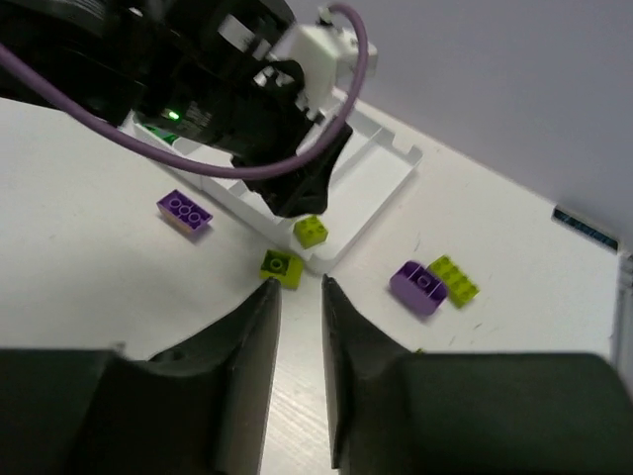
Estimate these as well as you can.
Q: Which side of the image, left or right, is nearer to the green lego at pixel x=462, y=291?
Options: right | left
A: right
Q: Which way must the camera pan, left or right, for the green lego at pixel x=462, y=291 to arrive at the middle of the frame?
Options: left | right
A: right
